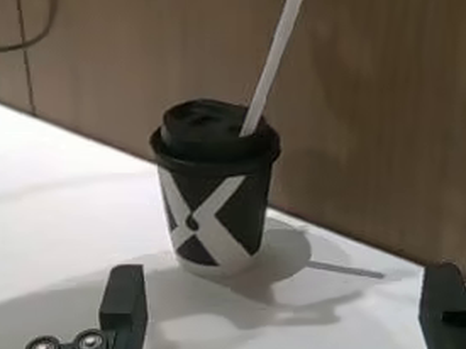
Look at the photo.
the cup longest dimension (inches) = 4.9
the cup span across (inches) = 2.8
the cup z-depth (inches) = 16.8
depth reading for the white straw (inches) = 16.8
